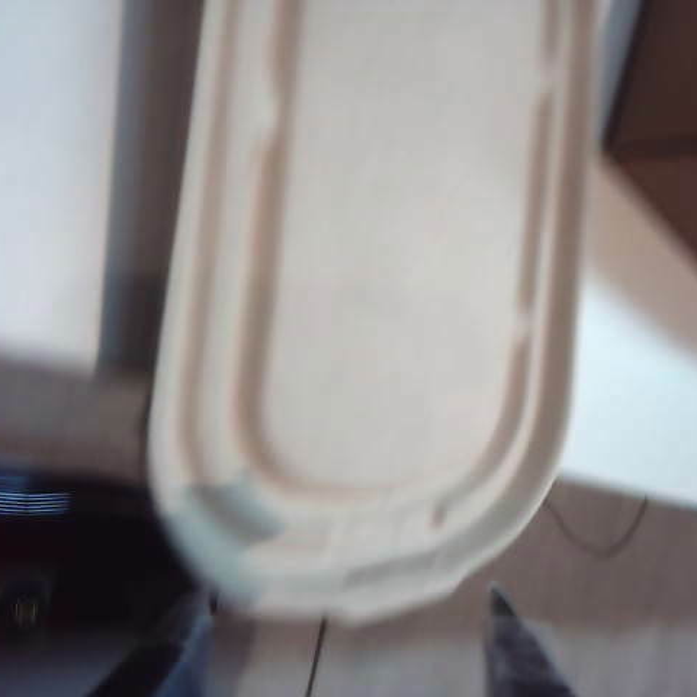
**Question:** distance gripper fingertips→the lid at 360,407? Don't use digits.
**Answer:** Six centimetres.

